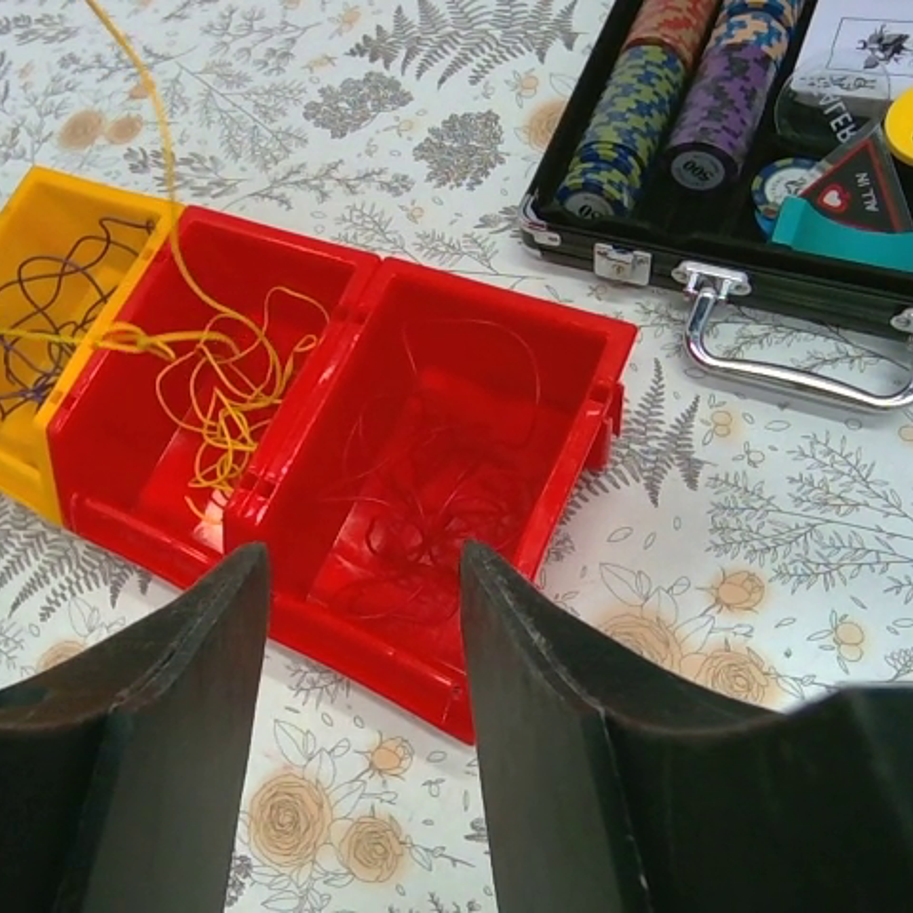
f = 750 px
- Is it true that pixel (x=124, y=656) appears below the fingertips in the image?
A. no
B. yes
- B. yes
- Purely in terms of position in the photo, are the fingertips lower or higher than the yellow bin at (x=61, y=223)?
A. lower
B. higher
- A. lower
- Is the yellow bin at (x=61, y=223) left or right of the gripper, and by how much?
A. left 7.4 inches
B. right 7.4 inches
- A. left 7.4 inches
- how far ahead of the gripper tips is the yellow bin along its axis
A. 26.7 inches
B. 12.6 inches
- B. 12.6 inches
